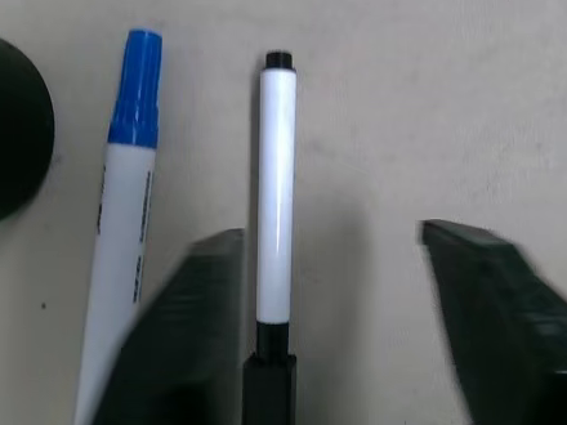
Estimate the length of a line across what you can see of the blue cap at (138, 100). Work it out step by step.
Actual span ≈ 2.9 cm
Edges: (132, 144), (148, 29)
Apparent span = √((148 − 132)² + (144 − 29)²) = 116 px
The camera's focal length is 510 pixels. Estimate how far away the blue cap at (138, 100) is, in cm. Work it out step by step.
Depth = focal length × actual span / apparent span = 510 × 2.9 / 116 = 12.8 cm
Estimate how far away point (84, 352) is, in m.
0.133
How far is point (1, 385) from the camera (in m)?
0.146
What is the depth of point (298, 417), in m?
0.131
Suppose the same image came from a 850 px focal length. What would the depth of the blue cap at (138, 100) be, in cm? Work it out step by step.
Depth = focal length × actual span / apparent span = 850 × 2.9 / 116 = 21.2 cm
